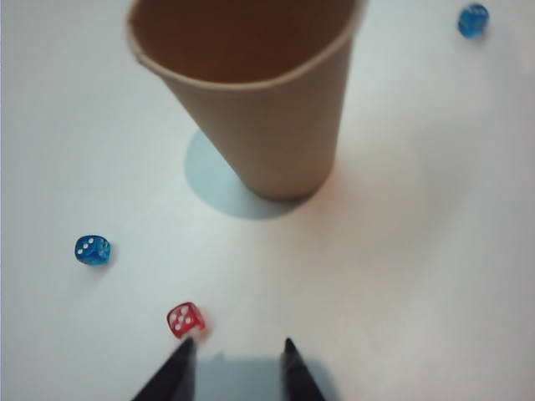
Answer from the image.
To end up at the blue die at pixel 92,248, should the red die at pixel 185,317 be nudged left or right?

left

which way does the blue die at pixel 92,248 need to move to get to the tan paper cup? left or right?

right

gripper needs to back off from the tan paper cup — up or down in the frame?

down

